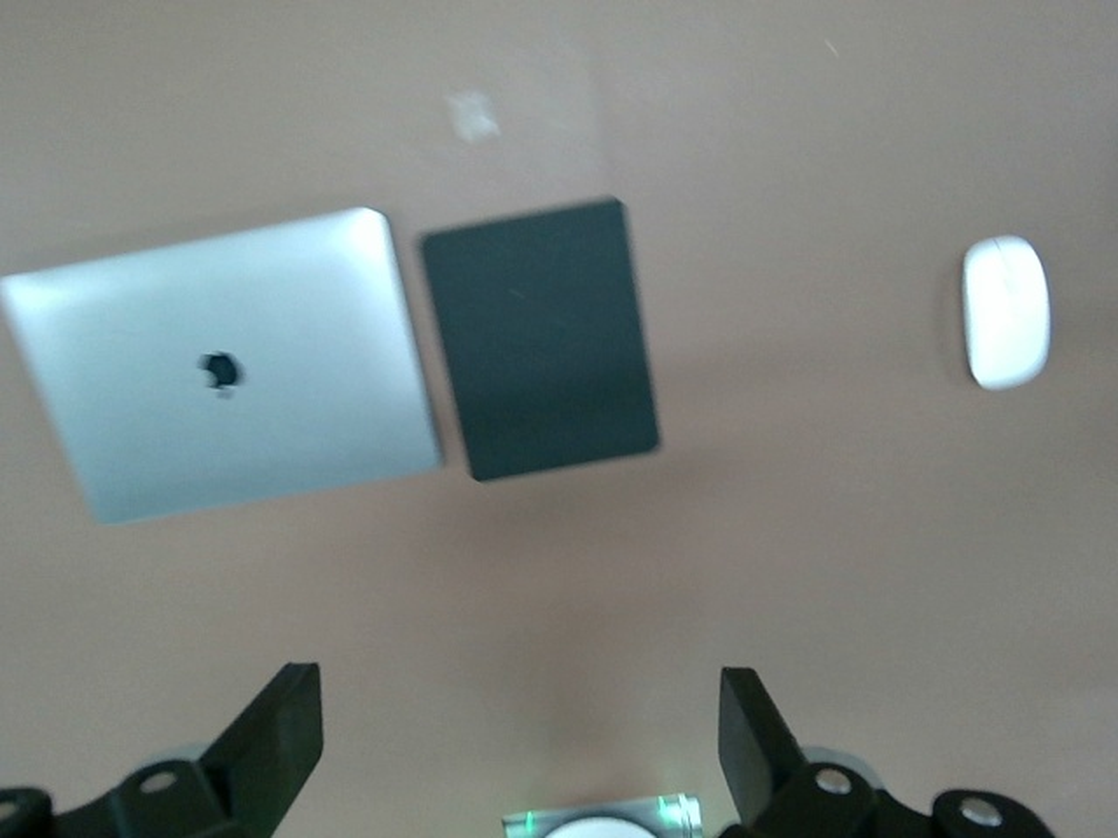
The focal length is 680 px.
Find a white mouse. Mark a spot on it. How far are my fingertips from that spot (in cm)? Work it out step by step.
Where the fingertips would meet: at (521, 682), depth ≈ 16.4 cm
White mouse: at (1007, 318), depth ≈ 53.0 cm
Ahead = object depth − fingertip depth = 53.0 − 16.4 = 36.6 cm
Right of the fingertips ≈ 36.0 cm
Down from the fingertips ≈ -14.8 cm
Distance = √(ahead² + right² + down²) = √(36.6² + 36.0² + (-14.8)²) = 53.4 cm
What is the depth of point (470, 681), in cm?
63.3
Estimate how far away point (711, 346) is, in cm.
54.8
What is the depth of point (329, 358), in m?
0.54
